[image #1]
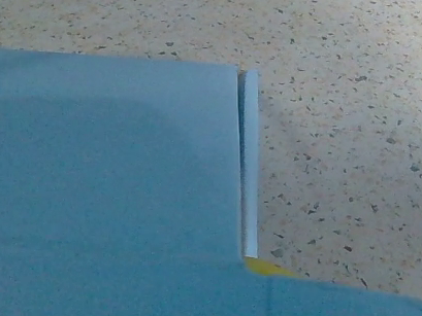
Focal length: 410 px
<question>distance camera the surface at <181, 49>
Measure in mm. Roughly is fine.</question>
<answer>227</answer>
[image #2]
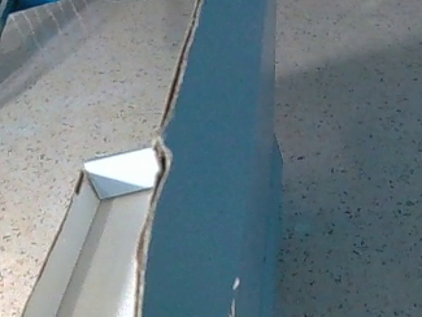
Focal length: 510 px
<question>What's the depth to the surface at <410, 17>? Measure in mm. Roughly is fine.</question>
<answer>468</answer>
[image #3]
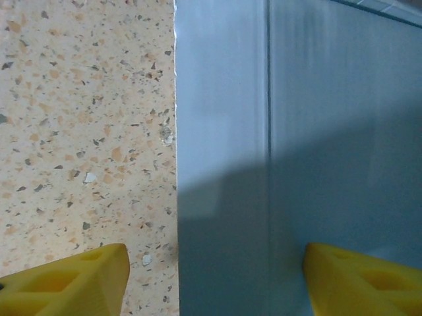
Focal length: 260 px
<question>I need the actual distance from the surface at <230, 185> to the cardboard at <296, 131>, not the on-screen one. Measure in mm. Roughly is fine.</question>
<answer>35</answer>
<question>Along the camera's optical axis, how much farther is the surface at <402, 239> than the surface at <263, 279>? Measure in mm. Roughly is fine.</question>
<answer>30</answer>
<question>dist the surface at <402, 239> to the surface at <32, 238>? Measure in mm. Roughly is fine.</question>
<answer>161</answer>
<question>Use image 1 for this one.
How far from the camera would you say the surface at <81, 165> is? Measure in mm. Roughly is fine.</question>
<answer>161</answer>
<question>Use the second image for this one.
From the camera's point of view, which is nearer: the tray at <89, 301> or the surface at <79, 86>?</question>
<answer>tray at <89, 301></answer>
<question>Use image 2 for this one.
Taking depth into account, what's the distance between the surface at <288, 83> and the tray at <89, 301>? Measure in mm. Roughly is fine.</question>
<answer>248</answer>
